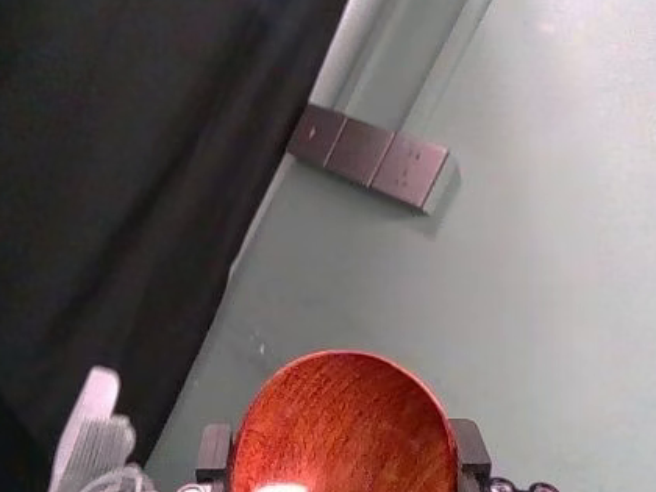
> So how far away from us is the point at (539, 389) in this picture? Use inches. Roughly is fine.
29
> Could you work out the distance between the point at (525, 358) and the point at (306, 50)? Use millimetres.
538
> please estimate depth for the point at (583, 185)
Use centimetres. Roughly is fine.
75
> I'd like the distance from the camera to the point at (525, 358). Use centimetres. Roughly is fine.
75
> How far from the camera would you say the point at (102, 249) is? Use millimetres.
891
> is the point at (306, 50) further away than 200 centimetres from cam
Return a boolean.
False
